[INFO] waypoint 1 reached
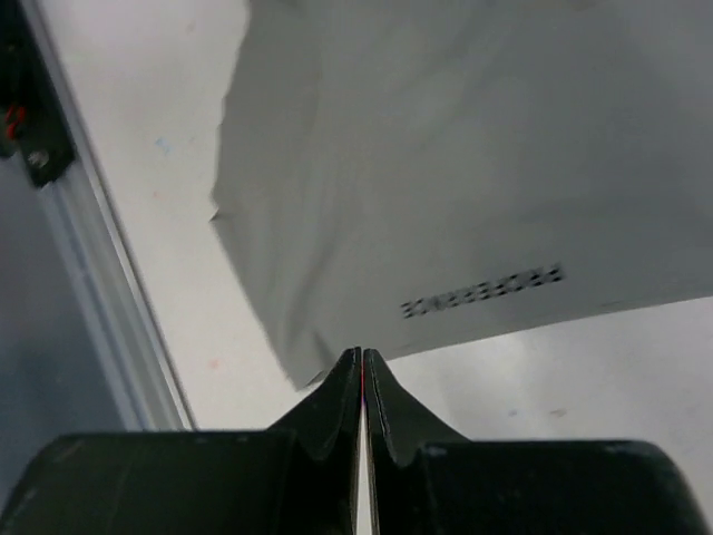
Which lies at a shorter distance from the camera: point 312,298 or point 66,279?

Point 312,298

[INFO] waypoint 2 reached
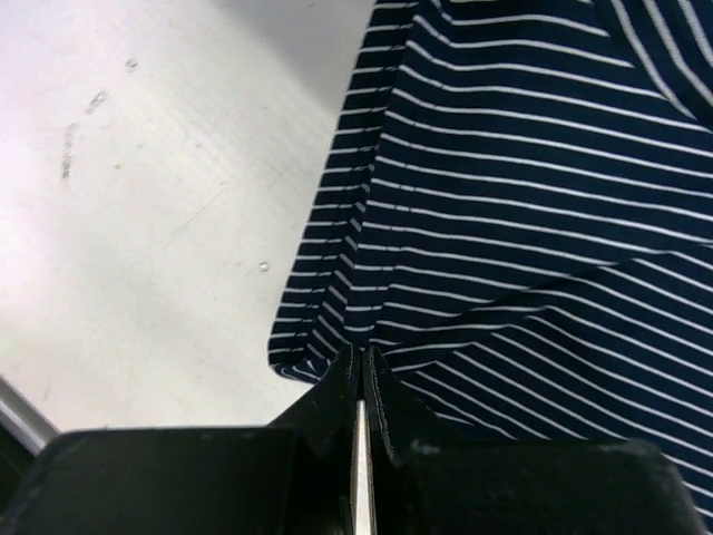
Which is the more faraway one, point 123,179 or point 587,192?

Point 123,179

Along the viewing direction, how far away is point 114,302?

19.5cm

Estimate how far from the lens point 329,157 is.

15.4cm

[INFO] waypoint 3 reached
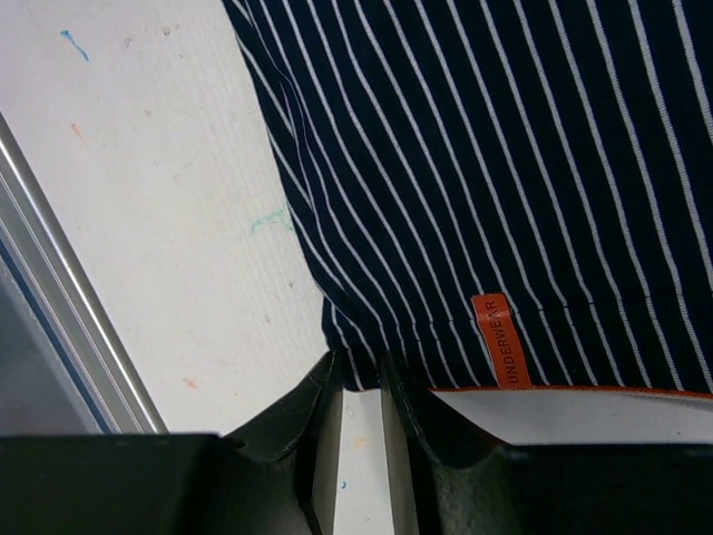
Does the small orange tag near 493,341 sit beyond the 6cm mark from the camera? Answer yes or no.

Yes

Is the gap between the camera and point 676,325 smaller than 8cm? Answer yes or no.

No

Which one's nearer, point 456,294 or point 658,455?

Point 658,455

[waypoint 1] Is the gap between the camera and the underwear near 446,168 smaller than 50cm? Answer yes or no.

Yes

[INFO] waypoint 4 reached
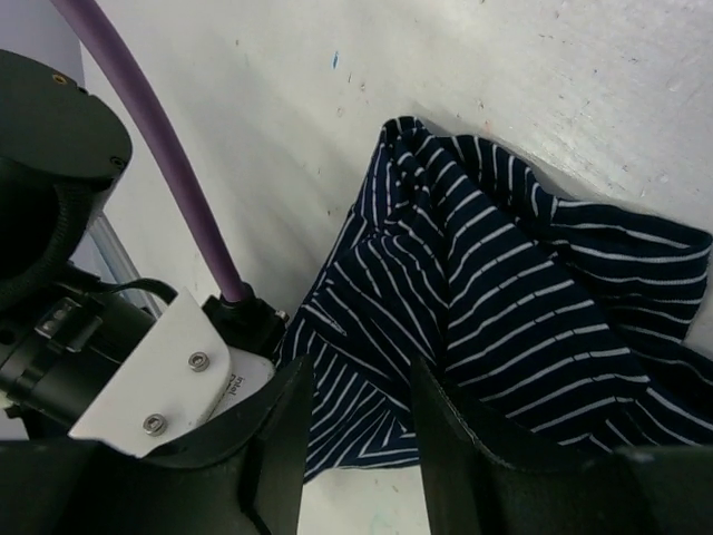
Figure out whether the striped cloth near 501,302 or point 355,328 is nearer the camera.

The striped cloth near 501,302

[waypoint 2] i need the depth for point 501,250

14.7cm

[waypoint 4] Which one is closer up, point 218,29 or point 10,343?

Point 10,343

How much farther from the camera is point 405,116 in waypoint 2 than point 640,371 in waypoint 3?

4.0cm

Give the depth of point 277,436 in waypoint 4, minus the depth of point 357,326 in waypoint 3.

-5.5cm

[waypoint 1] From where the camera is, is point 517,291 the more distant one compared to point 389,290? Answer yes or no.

No

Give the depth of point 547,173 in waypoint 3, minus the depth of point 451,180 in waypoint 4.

-2.8cm

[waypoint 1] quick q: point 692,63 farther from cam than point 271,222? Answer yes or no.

No

